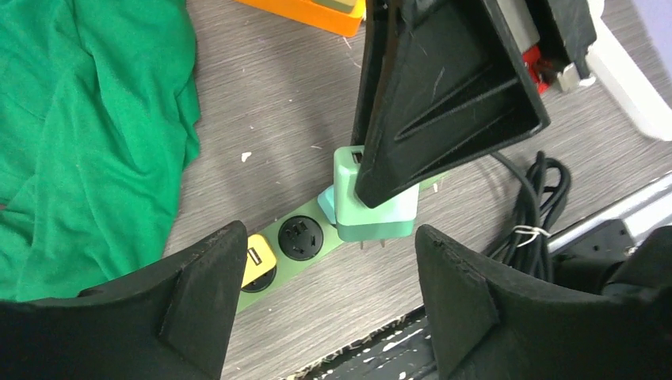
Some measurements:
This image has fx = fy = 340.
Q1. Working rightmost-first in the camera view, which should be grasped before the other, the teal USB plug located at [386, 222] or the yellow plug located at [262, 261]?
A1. The teal USB plug.

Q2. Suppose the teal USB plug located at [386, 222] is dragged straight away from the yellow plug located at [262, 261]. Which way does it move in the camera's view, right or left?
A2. Right.

